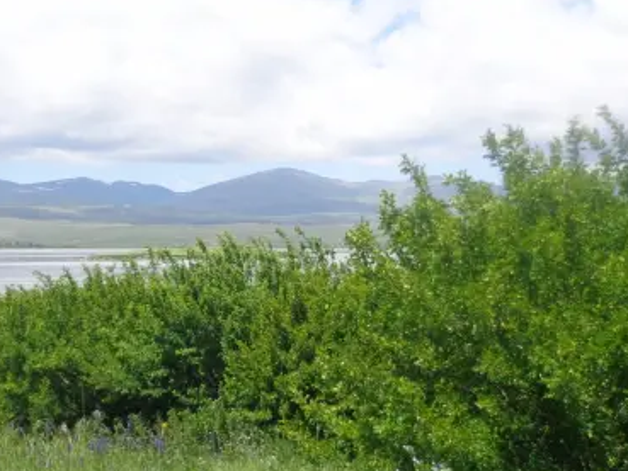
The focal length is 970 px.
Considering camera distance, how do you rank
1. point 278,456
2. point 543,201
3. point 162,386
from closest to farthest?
point 543,201 < point 278,456 < point 162,386

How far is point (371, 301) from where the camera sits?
5.67 meters

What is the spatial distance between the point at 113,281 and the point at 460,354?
849 cm

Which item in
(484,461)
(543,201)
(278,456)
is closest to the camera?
(484,461)

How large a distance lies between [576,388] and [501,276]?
758mm

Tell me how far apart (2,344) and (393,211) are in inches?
277

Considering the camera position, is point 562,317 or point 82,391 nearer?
point 562,317

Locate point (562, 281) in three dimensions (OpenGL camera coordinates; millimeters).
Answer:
(1243, -232, -4785)

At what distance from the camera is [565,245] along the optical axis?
16.2ft

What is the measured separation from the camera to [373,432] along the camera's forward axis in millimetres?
5037

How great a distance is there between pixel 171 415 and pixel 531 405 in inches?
258

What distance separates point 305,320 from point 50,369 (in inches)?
134

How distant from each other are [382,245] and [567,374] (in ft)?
8.66

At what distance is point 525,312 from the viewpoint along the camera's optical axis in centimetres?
459

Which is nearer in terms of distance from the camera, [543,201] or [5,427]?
[543,201]

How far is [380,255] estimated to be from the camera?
614 centimetres

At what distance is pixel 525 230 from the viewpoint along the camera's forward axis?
16.7ft

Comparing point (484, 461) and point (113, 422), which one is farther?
point (113, 422)

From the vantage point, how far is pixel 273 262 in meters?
11.7

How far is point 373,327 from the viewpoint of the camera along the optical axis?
554cm

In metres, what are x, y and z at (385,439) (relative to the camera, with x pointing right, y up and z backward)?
(0.37, -1.06, -4.90)

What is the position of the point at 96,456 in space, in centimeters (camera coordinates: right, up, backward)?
(-213, -217, -937)

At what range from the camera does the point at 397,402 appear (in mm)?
4908
